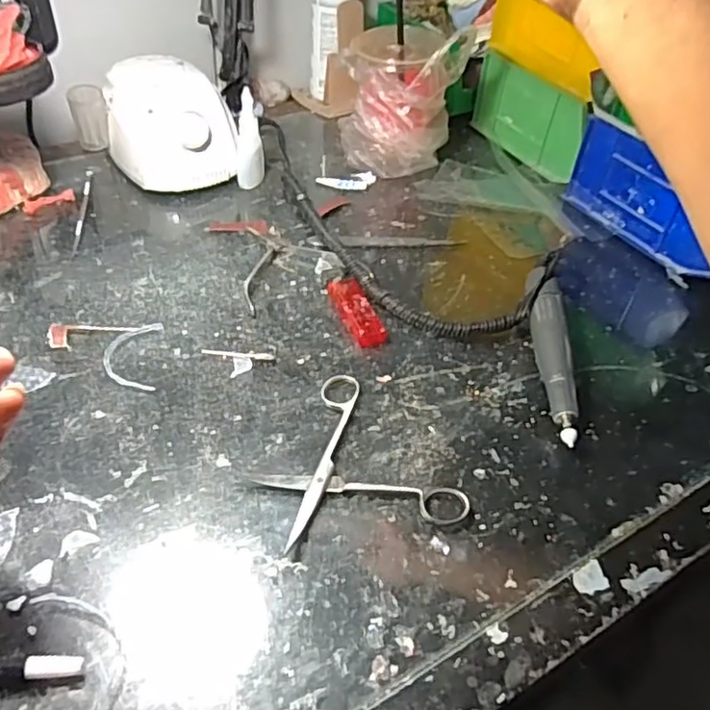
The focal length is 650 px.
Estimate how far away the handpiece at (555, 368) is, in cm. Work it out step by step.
Opposite edges: (538, 267), (568, 448)
True size across the view ≈ 13.2 cm
Apparent size = sqrt((568 - 538)^2 + (448 - 267)^2) = 183 px
Distance from the camera = focal length * true size / apparent size = 650 * 13.2 / 183 = 46.9 cm
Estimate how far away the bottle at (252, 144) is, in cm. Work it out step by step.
Opposite edges: (248, 86), (248, 190)
True size across the view ≈ 9.6 cm
Apparent size = 190 - 86 = 104 px
Distance from the camera = focal length * true size / apparent size = 650 * 9.6 / 104 = 60.0 cm
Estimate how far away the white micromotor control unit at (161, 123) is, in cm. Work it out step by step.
Opposite edges: (169, 55), (169, 192)
True size across the view ≈ 13.0 cm
Apparent size = 192 - 55 = 137 px
Distance from the camera = focal length * true size / apparent size = 650 * 13.0 / 137 = 61.7 cm
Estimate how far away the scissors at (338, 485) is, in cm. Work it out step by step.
Opposite edges: (325, 382), (459, 523)
True size across the view ≈ 11.8 cm
Apparent size = sqrt((459 - 325)^2 + (523 - 382)^2) = 195 px
Distance from the camera = focal length * true size / apparent size = 650 * 11.8 / 195 = 39.3 cm
